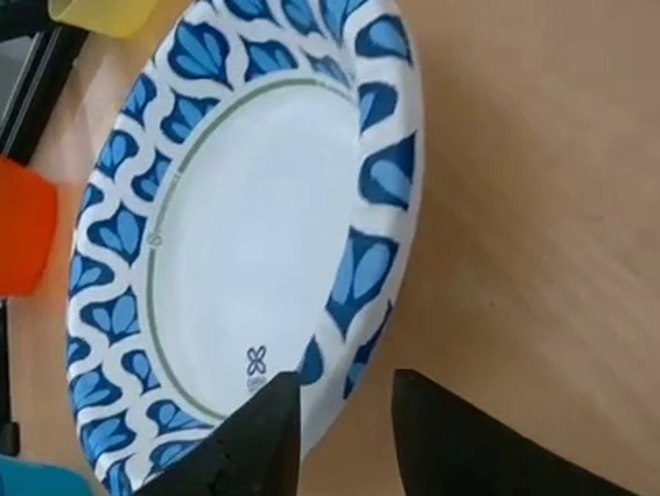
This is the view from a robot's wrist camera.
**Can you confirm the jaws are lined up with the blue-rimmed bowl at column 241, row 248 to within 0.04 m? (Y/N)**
Y

